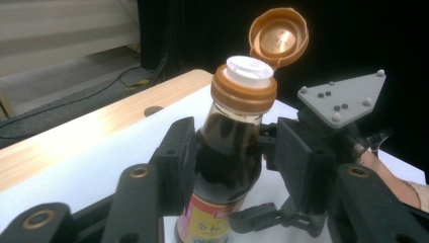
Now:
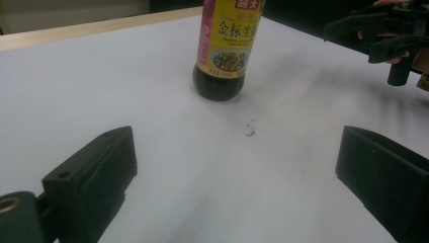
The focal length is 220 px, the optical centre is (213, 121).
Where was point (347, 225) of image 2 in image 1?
out of view
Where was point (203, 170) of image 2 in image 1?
out of view
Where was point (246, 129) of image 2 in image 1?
out of view
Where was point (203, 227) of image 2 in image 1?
out of view
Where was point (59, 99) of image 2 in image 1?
out of view
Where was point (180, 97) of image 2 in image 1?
out of view
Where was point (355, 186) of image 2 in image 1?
on the gripper
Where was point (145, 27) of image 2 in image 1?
[128, 131]
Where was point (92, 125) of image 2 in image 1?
out of view
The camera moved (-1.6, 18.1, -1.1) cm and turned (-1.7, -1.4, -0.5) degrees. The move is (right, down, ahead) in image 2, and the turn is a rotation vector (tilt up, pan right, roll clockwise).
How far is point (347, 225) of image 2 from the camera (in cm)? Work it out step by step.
Match in image 1: out of view, so can't triangulate
Depth by eye ≈ 17.8 cm
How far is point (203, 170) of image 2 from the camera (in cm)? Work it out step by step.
Match in image 1: out of view, so can't triangulate
Depth by eye ≈ 19.5 cm
